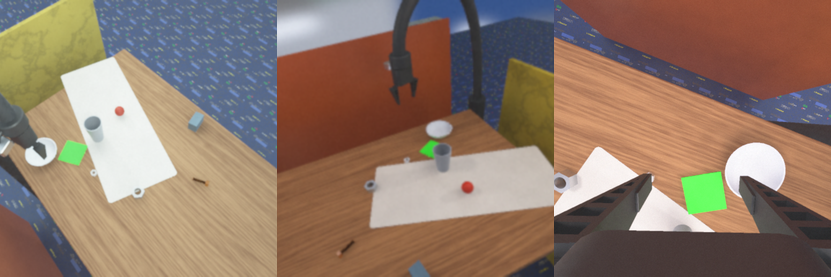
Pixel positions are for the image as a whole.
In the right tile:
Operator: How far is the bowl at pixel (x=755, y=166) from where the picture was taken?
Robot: 31.9 centimetres
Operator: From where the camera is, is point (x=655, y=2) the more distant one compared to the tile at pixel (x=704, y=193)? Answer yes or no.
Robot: Yes
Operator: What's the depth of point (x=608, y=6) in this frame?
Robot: 60.0 centimetres
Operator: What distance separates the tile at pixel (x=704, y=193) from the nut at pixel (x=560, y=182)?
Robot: 30.0 centimetres
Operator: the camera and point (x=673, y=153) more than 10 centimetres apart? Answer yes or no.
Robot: Yes
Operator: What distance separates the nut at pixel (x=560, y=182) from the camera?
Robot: 33.6 centimetres
